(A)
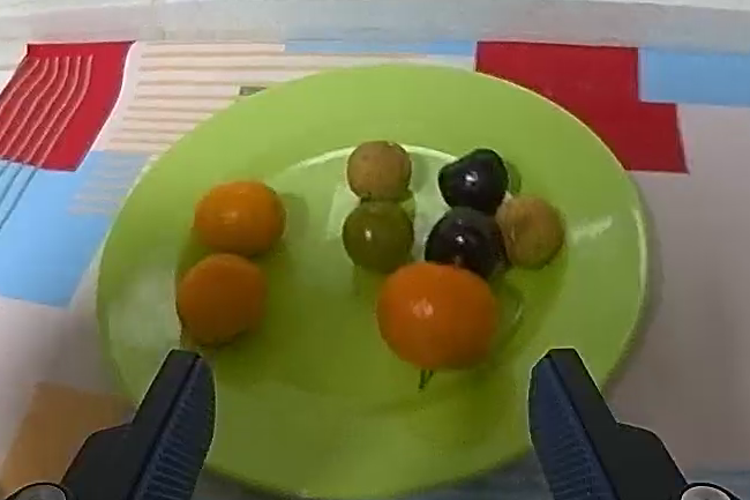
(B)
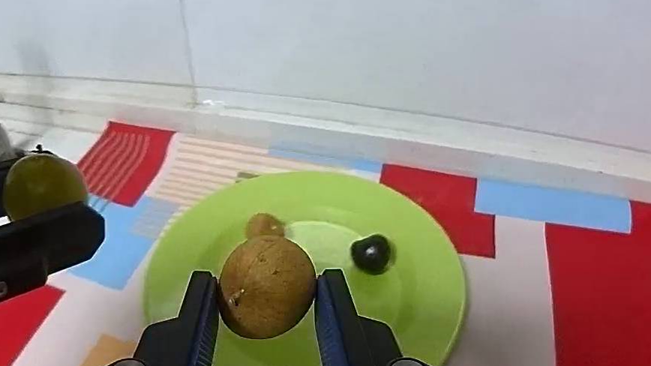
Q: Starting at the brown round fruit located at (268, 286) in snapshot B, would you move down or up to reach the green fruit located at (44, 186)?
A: up
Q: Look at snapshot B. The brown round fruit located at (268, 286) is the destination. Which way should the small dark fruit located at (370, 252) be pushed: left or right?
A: left
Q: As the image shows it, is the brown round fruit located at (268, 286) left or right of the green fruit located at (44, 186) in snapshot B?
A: right
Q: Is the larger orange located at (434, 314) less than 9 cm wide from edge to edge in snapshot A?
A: yes
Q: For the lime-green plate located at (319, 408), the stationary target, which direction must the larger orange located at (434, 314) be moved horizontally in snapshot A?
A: left
